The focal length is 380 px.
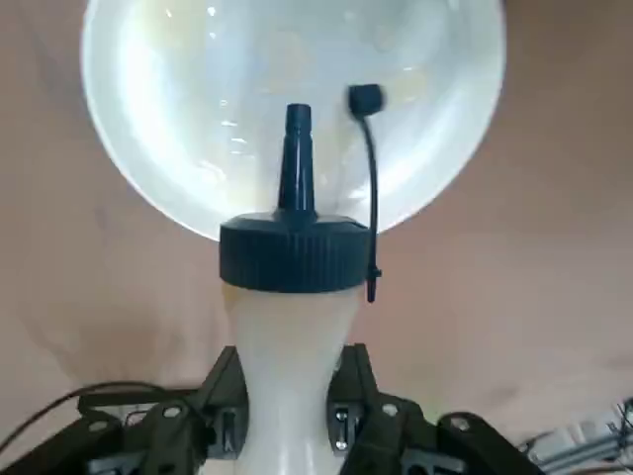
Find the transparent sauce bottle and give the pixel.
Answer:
(288, 341)

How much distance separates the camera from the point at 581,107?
21.5cm

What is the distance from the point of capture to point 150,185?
0.20m

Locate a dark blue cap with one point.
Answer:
(296,255)

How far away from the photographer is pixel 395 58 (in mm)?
176

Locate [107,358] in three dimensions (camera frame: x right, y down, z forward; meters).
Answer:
(-0.205, 0.113, 0.367)

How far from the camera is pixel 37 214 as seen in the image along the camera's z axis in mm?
225

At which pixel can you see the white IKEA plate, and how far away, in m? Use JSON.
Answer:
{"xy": [167, 119], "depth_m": 0.184}

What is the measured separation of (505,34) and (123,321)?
335 mm

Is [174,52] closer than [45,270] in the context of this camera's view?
Yes

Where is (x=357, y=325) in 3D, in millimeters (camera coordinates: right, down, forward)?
(37, 82, 377)

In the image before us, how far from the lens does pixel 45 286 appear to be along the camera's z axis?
27.6cm

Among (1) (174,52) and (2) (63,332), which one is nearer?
(1) (174,52)

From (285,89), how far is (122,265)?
175 mm

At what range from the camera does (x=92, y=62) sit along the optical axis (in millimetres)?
152

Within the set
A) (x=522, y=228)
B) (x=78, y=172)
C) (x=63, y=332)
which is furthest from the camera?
(x=63, y=332)

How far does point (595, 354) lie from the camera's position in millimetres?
531

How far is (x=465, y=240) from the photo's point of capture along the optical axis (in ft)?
0.97

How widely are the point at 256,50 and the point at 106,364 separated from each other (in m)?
0.34

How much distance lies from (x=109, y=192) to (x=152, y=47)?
0.319ft
